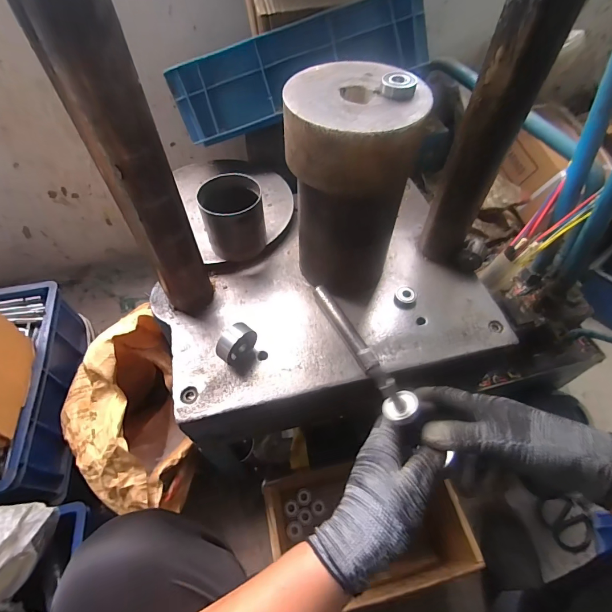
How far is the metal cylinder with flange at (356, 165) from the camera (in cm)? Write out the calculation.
Endpoints: (374, 62), (310, 285)
Actual span ≈ 29.8 cm
Apparent span = √((374 − 310)² + (285 − 62)²) = 232 px
Focal length ≈ 350 px
Distance = focal length × actual span / apparent span = 350 × 29.8 / 232 = 45.0 cm
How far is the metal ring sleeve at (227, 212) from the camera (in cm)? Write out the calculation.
Endpoints: (231, 173), (231, 262)
Actual span ≈ 13.3 cm
Apparent span = 262 − 173 = 89 px
Distance = focal length × actual span / apparent span = 350 × 13.3 / 89 = 52.3 cm
